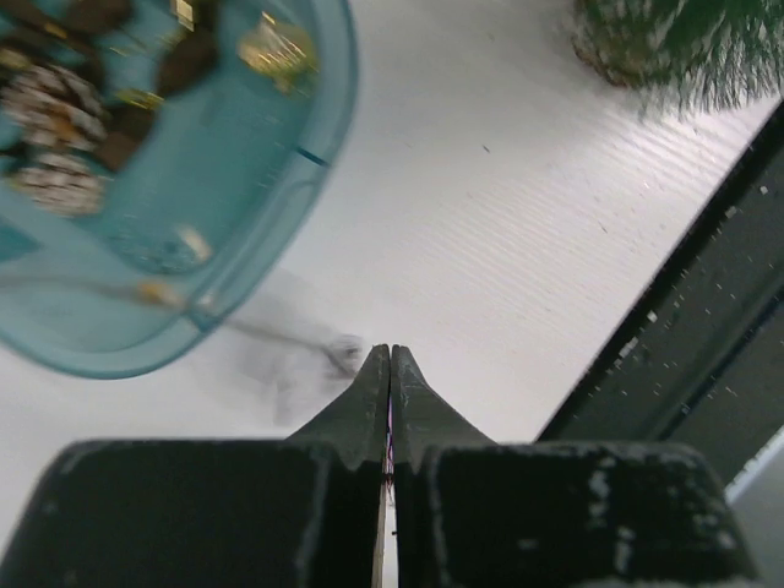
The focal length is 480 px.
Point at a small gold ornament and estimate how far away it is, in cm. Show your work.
Location: (278, 49)
Opposite edges: (253, 29), (304, 71)
Size in pixels = sqrt((304 - 253)^2 + (71 - 29)^2) = 66 px
Real size: about 3.4 cm
Depth = focal length * real size / size in pixels = 480 * 3.4 / 66 = 24.7 cm
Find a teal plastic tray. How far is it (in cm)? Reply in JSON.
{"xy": [235, 159], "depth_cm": 29.6}
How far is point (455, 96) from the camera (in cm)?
28.1
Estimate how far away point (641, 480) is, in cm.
3.2
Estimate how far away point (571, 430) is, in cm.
32.6
